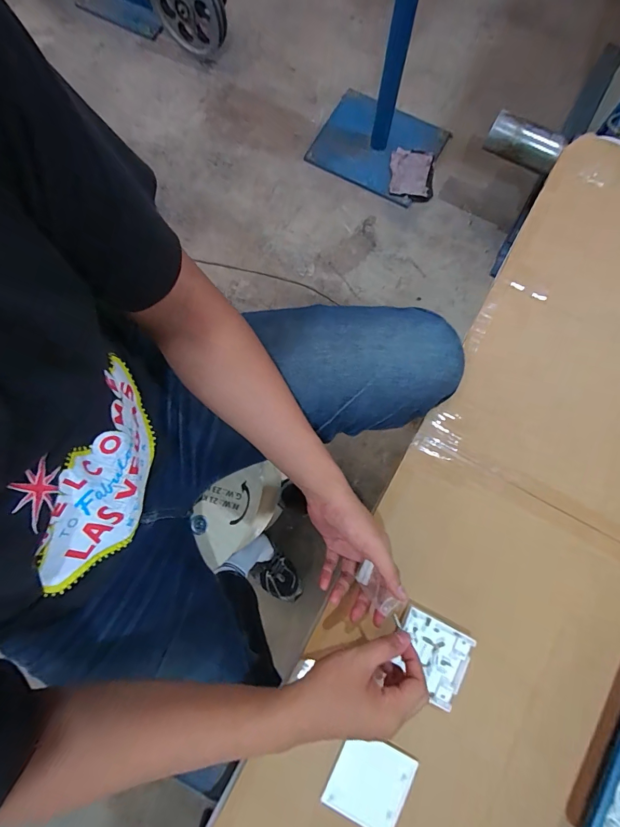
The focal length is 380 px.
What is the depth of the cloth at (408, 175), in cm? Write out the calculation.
Edges: (411, 150), (411, 201)
Physical size ≈ 19.5 cm
Size in pixels = 201 - 150 = 51 px
Depth = focal length * physical size / size in pixels = 380 * 19.5 / 51 = 145.3 cm
